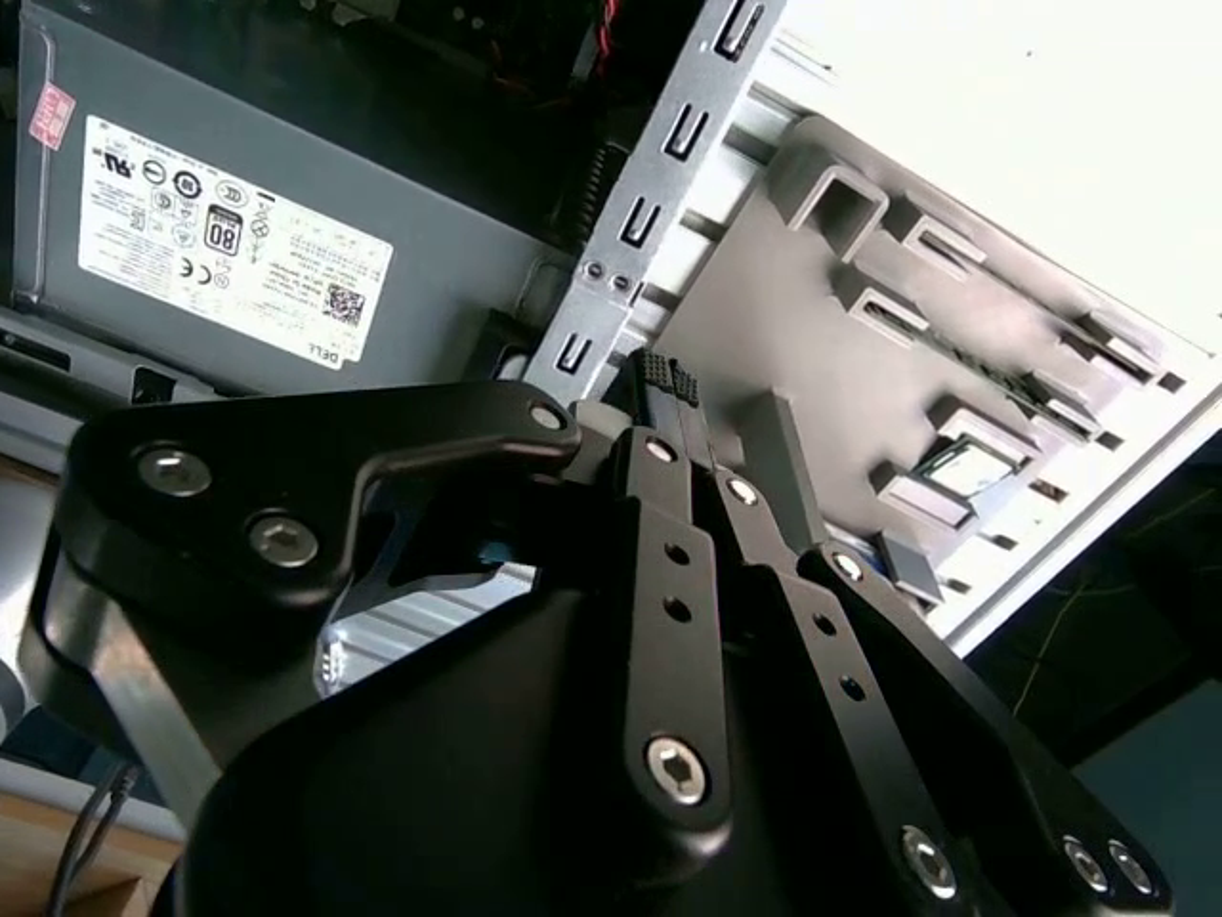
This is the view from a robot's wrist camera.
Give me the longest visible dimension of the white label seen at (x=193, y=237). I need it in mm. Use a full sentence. Along its longest axis, the white label seen at (x=193, y=237) measures 77 mm.
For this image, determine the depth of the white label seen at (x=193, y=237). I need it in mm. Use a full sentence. From the viewpoint of this photo, the white label seen at (x=193, y=237) is 197 mm away.
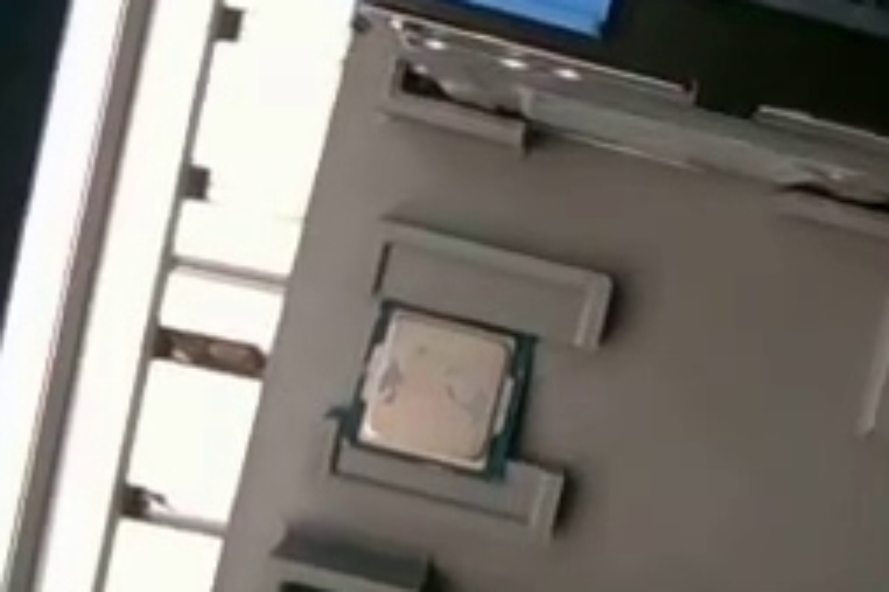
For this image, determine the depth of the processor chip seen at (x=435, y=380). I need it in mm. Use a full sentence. From the viewpoint of this photo, the processor chip seen at (x=435, y=380) is 325 mm away.
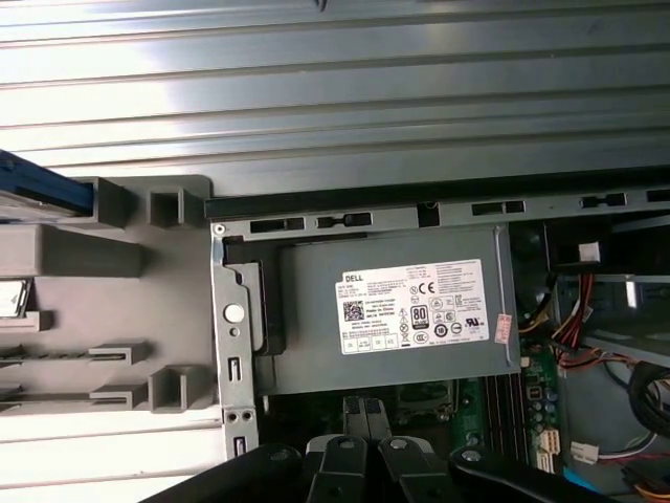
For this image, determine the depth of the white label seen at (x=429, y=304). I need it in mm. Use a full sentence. From the viewpoint of this photo, the white label seen at (x=429, y=304) is 217 mm away.
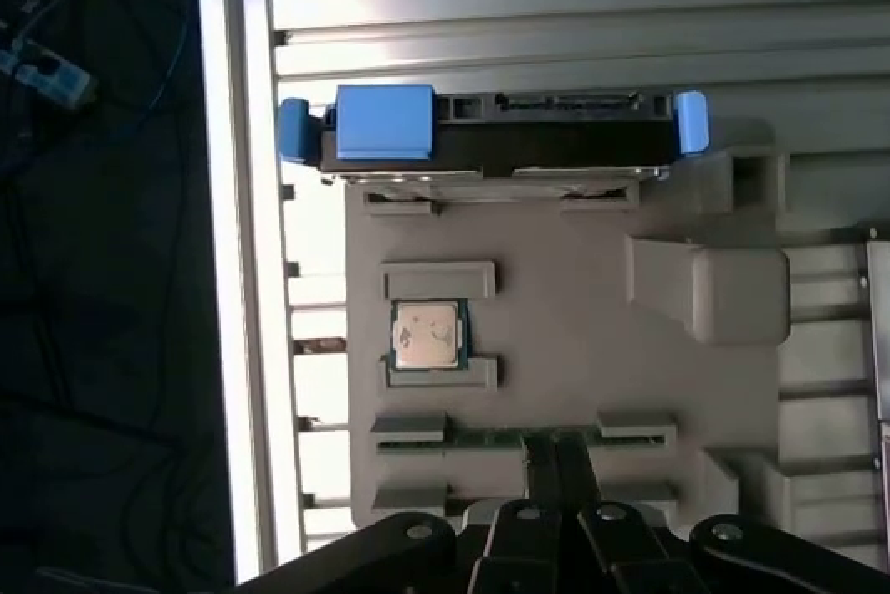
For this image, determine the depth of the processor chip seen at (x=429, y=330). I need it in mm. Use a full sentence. From the viewpoint of this photo, the processor chip seen at (x=429, y=330) is 325 mm away.
